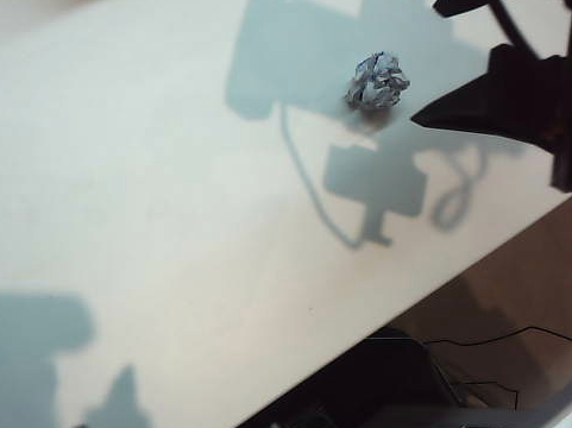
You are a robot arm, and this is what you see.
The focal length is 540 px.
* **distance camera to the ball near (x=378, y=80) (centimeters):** 32.8
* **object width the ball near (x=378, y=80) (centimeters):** 3.0
